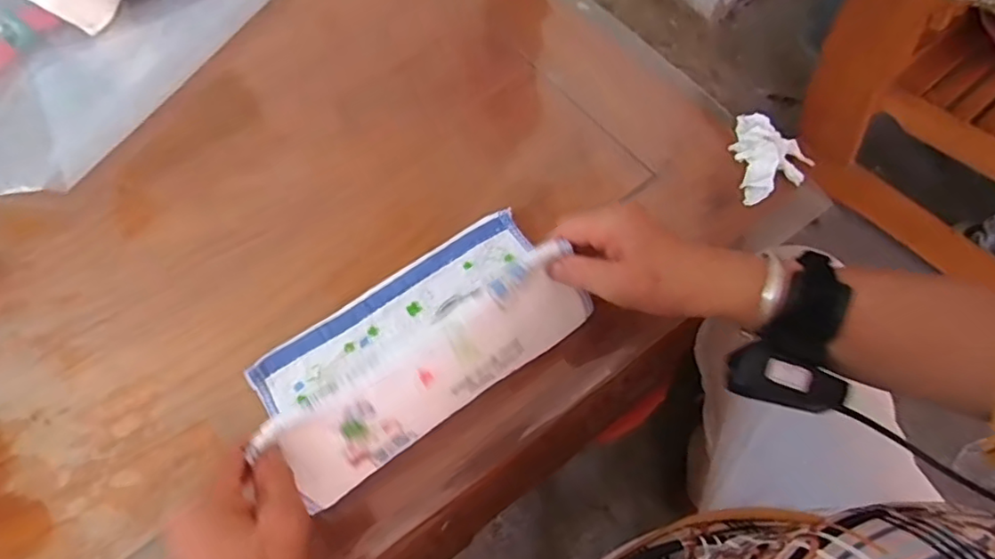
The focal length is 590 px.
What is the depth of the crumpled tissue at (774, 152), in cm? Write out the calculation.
Edge pixels: (738, 115), (771, 192)
True size: about 7.7 cm
Apparent size = sqrt((771 - 738)^2 + (192 - 115)^2) = 84 px
Depth = focal length * true size / apparent size = 590 * 7.7 / 84 = 54.1 cm
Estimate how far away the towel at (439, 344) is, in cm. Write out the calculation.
Edge pixels: (283, 453), (570, 246)
True size: about 26.3 cm
Apparent size = sqrt((570 - 283)^2 + (453 - 246)^2) = 354 px
Depth = focal length * true size / apparent size = 590 * 26.3 / 354 = 43.8 cm
